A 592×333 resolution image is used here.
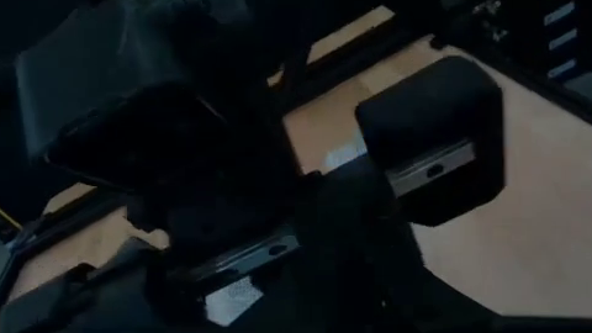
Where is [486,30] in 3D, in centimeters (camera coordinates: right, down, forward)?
(27.4, -19.6, 57.3)

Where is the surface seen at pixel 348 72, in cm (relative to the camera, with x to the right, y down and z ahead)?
(7.5, -13.4, 57.3)

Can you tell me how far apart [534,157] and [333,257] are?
1.029 ft

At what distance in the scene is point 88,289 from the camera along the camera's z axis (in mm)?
136

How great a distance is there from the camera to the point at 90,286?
5.39 inches

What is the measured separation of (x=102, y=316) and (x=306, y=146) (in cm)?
39.1

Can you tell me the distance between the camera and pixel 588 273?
0.248m

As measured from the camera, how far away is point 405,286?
6.8 cm

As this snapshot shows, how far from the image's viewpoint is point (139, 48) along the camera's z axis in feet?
0.329

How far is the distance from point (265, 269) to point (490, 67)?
0.405m

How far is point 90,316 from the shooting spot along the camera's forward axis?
0.130 metres

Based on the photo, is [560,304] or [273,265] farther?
[560,304]

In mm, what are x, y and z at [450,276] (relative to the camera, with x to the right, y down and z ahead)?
(113, 81, 289)

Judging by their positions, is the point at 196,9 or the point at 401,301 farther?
the point at 196,9

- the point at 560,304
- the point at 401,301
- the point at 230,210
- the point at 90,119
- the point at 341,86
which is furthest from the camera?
the point at 341,86

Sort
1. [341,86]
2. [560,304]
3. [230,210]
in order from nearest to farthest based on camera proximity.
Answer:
[230,210] → [560,304] → [341,86]

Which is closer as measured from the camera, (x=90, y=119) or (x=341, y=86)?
(x=90, y=119)

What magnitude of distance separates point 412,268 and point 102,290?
0.352 ft

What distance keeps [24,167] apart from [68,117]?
1549mm

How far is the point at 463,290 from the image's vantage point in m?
0.278

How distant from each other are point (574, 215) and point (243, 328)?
0.304 meters

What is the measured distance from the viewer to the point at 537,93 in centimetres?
38.0

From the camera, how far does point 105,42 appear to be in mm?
104
